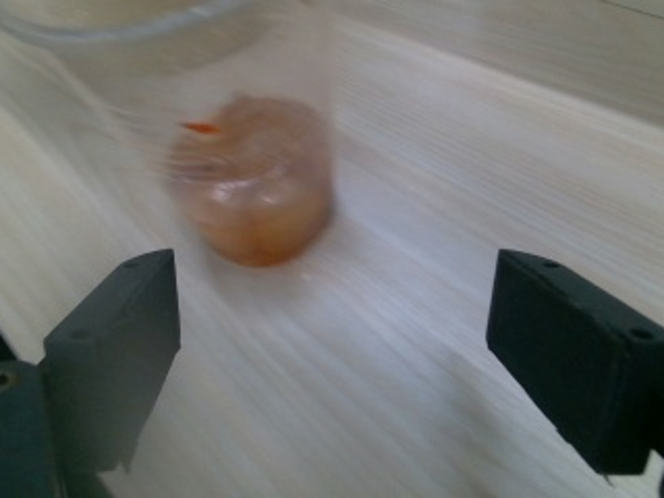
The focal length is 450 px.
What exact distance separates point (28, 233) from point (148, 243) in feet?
0.19

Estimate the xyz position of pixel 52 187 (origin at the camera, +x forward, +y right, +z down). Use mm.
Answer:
(195, -127, -28)

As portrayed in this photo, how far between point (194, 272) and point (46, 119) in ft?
0.42

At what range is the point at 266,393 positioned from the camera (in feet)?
0.48

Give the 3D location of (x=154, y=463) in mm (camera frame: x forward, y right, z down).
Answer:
(137, -56, 67)

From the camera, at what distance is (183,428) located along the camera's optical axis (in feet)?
0.46

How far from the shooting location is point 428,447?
13.4 centimetres

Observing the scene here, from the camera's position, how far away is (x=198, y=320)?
0.16 meters

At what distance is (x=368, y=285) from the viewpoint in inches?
6.28

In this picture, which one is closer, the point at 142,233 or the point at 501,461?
the point at 501,461

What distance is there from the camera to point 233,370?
0.15 metres

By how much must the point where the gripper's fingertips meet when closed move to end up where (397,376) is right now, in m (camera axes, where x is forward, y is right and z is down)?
(0.032, 0.021, 0.034)

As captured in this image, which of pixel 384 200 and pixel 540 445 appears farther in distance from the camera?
pixel 384 200

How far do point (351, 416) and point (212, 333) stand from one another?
55 mm

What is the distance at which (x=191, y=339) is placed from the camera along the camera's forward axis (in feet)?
0.51

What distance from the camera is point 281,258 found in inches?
6.58

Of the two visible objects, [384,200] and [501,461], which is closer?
[501,461]

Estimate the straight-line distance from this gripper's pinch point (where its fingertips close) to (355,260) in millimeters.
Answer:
53

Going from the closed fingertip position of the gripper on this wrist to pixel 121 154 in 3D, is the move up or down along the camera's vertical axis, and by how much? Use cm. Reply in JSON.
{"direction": "up", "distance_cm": 5.0}

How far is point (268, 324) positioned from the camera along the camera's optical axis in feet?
0.51

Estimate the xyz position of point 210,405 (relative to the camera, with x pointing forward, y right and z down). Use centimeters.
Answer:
(14.4, -4.0, 5.1)

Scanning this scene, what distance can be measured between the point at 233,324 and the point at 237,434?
37 mm

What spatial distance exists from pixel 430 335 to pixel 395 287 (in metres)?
0.02

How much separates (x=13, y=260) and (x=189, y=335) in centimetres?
8.8

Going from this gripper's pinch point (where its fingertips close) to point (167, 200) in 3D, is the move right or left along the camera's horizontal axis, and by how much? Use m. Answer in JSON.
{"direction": "left", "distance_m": 0.069}
